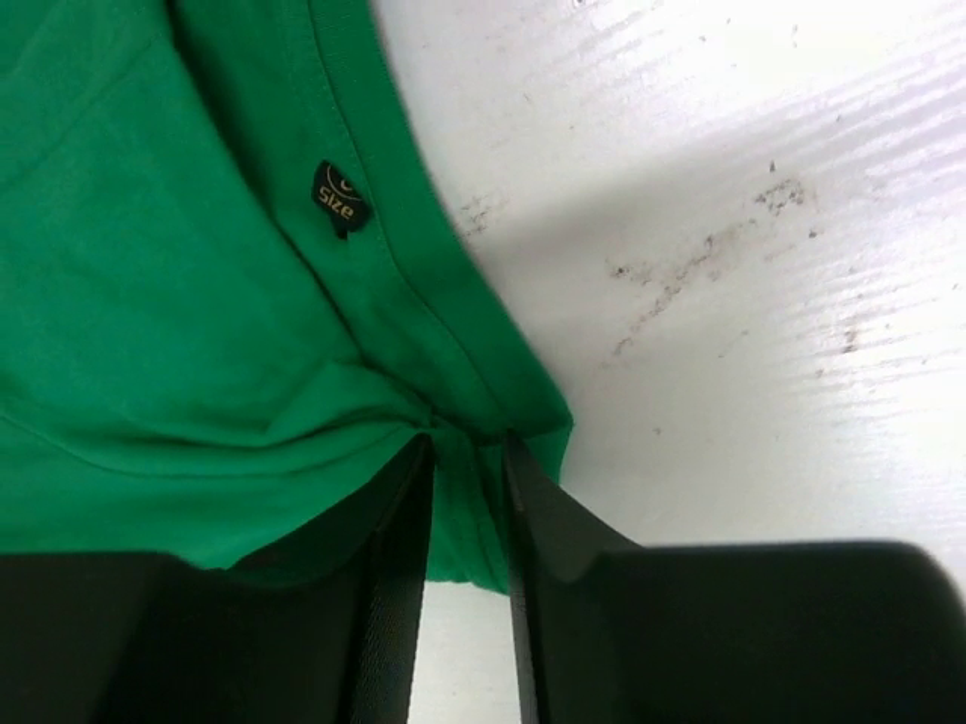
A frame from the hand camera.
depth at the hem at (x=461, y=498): 6.6 inches
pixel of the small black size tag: (x=340, y=199)
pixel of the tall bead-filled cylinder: not in frame
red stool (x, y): not in view
